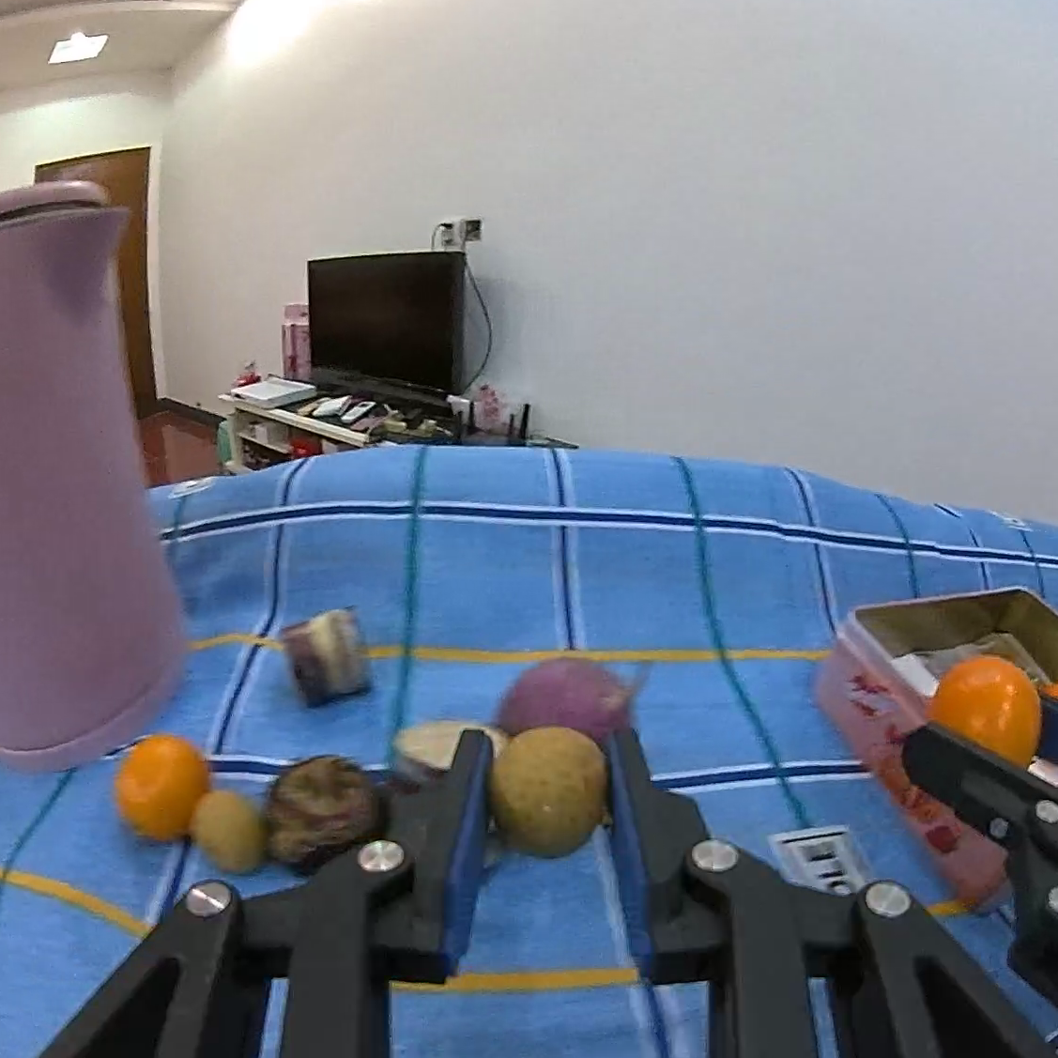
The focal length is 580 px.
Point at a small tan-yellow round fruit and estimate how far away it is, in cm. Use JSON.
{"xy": [551, 773], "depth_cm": 10.3}
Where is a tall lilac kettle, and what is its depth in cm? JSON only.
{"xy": [71, 607], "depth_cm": 16.7}
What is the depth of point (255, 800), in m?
0.18
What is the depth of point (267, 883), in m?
0.16
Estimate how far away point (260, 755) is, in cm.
20.3
